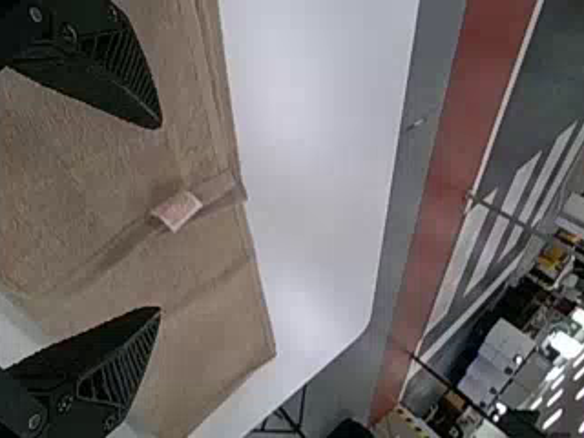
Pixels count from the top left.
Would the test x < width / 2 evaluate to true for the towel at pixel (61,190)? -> Yes
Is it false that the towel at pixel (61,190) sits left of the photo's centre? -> No
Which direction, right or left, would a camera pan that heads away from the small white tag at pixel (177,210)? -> Right
